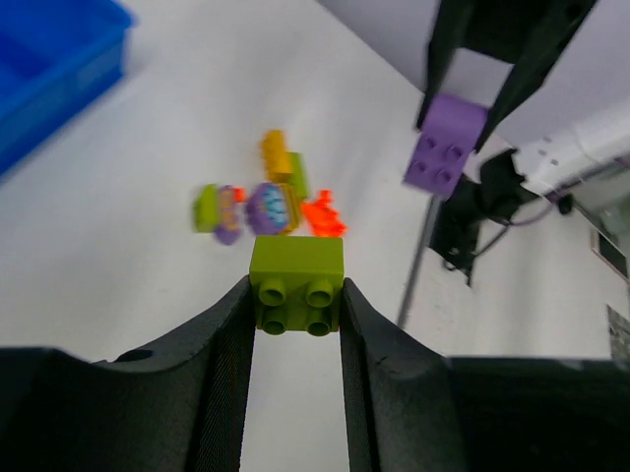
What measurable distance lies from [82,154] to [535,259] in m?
0.784

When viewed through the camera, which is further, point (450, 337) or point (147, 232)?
point (450, 337)

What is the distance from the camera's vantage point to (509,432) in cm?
3.0

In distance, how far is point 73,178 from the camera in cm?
38.6

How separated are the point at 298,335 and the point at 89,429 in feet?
1.358

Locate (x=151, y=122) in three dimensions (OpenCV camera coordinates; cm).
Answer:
(-19.1, -13.7, 45.0)

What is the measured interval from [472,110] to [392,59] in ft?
2.110

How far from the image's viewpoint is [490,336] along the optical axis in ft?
2.035

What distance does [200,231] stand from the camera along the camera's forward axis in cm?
42.7

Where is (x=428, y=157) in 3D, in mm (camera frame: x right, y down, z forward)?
(70, -49, 232)

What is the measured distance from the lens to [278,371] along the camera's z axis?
0.420 meters

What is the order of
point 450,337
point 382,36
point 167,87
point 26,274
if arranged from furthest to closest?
1. point 382,36
2. point 450,337
3. point 167,87
4. point 26,274

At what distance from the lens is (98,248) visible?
0.374m

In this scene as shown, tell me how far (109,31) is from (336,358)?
422 mm

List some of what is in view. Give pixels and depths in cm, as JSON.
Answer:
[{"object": "olive-green brick", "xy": [295, 285], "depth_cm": 12.8}]

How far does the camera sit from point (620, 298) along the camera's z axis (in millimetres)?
882

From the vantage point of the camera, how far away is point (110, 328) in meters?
0.355
